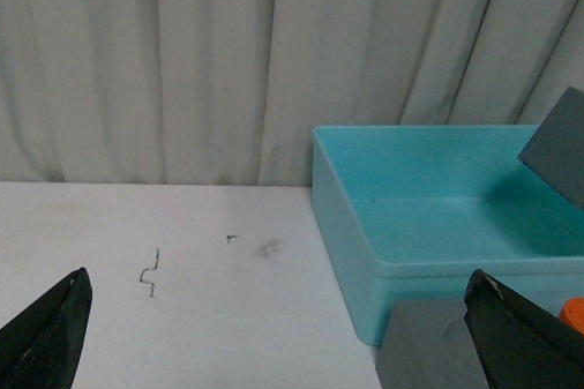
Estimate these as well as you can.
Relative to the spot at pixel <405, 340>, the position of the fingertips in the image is higher.
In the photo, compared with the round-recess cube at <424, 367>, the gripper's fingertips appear higher.
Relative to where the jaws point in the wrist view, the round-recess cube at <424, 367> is 18.1 cm down.
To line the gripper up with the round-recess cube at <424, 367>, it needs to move 11.7 cm right.
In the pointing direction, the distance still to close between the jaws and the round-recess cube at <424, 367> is 11.4 cm.
